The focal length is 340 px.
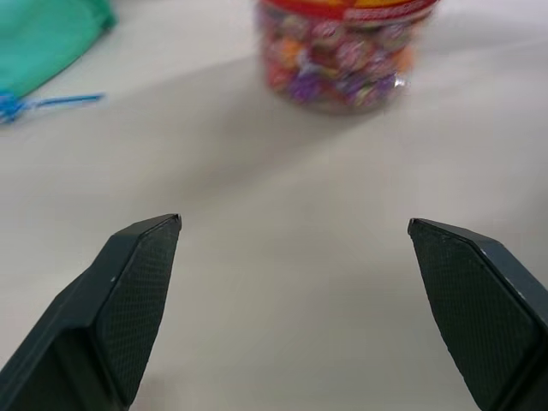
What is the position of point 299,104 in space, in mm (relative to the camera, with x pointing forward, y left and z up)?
(274, -23, 82)

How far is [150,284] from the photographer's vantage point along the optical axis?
0.077 meters

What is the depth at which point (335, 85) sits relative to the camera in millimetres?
226

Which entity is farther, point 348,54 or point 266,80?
point 266,80

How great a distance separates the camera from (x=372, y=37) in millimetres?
193

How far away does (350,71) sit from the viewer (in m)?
0.215

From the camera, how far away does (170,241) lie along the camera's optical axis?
95 mm

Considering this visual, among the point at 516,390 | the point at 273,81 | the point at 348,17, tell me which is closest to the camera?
the point at 516,390

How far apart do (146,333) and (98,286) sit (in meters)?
0.021

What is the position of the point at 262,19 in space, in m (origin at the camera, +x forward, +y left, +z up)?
(0.223, 0.006, 0.124)

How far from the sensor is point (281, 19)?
0.683 feet

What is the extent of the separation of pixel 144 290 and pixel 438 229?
0.243 feet

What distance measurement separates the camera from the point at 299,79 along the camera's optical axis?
9.25 inches

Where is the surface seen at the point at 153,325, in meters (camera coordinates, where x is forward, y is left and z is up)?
(0.081, 0.028, -0.029)

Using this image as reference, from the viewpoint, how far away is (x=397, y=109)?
26.7 centimetres

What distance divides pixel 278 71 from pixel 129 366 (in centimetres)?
22.1

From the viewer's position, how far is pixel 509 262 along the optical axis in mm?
67

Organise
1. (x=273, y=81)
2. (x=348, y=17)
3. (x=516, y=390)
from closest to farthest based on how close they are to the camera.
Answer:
(x=516, y=390)
(x=348, y=17)
(x=273, y=81)

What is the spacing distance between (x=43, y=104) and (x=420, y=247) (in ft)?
1.046

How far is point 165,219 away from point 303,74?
17.4 cm

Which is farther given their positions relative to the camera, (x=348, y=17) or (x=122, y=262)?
(x=348, y=17)

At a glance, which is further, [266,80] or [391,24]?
[266,80]
